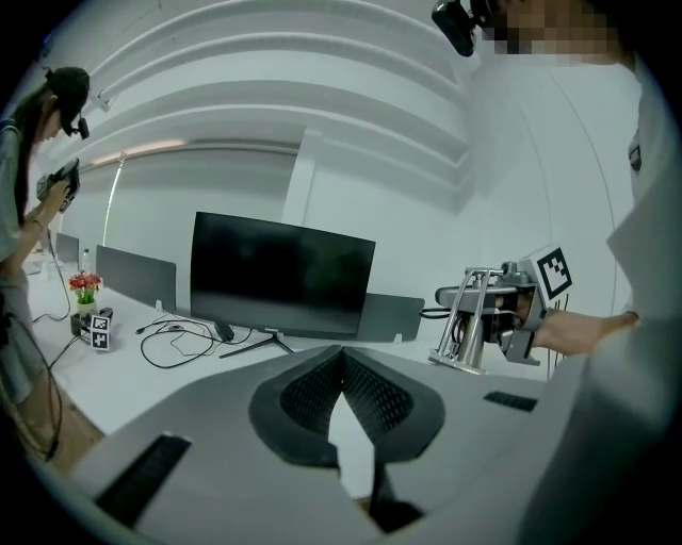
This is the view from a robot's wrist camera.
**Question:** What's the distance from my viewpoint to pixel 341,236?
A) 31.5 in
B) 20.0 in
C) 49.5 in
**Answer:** B

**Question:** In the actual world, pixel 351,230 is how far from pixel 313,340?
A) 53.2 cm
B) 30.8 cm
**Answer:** A

